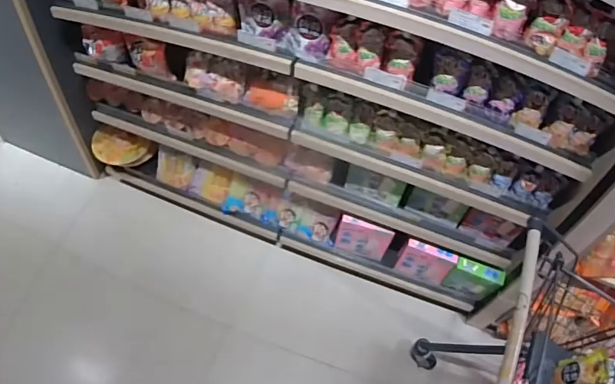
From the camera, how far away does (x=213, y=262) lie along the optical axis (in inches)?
68.85

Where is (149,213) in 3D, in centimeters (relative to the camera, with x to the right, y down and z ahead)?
(-63.1, 9.1, 182.4)

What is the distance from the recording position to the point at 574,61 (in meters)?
0.836

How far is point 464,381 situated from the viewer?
158.3cm

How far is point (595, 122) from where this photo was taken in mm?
945

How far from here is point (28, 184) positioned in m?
1.772

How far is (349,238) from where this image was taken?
5.335ft

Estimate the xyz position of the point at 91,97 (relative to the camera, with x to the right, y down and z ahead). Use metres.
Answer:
(-0.784, -0.347, 1.577)

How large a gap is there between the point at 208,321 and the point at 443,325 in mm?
882

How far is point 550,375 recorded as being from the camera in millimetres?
930

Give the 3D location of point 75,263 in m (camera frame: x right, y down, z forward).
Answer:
(-0.883, 0.289, 1.653)

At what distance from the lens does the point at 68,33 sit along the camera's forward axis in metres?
1.293

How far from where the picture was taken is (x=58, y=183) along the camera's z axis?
1806 mm
